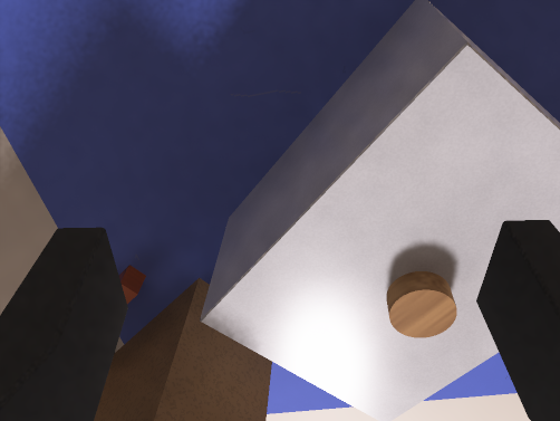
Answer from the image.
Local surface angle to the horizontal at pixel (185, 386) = 90 deg
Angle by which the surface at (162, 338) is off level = 90 deg
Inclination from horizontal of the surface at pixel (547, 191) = 0 deg
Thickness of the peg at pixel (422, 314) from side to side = 23mm
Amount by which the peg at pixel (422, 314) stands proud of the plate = 10mm
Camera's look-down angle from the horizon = 57 deg
